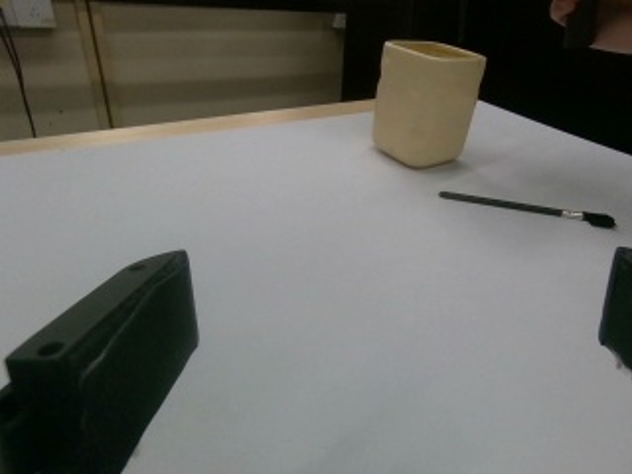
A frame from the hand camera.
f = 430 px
I'm curious how wide the cup is.
A) 3.9 inches
B) 2.1 inches
=> A
Depth of the cup from the viewer?
A) 4.5 inches
B) 15.1 inches
C) 8.2 inches
=> B
